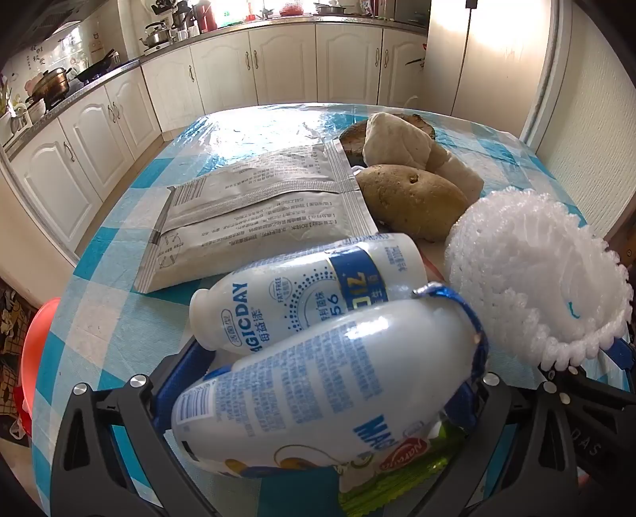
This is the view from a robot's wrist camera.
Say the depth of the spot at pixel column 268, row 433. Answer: 4.9 centimeters
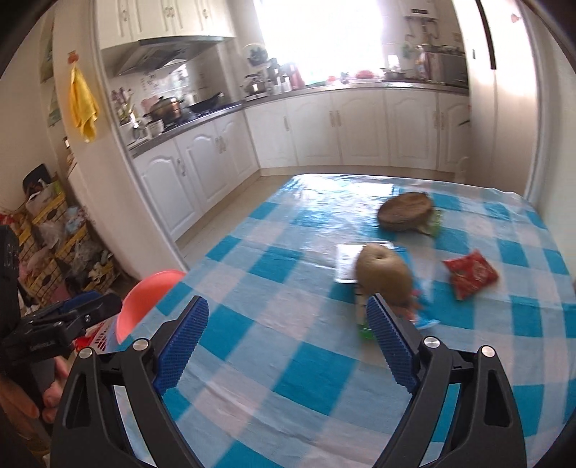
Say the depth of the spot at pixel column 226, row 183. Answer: 176.5 centimeters
